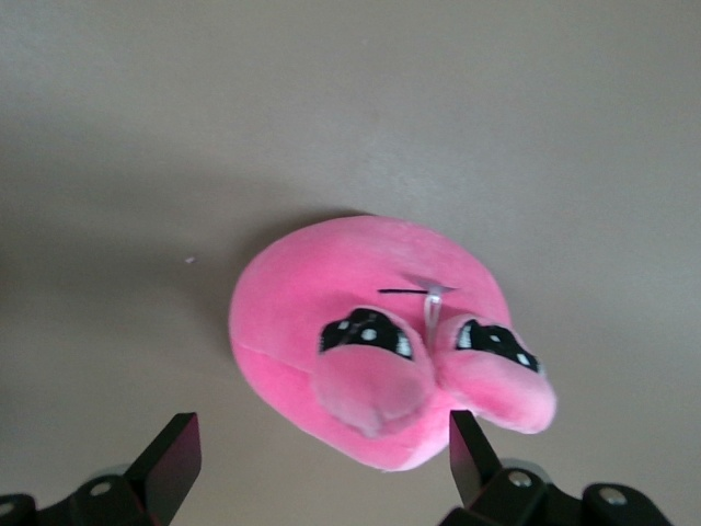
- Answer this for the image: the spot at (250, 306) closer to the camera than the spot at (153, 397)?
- Yes.
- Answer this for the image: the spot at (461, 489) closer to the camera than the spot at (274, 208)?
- Yes.
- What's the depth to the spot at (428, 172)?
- 32.9 centimetres.
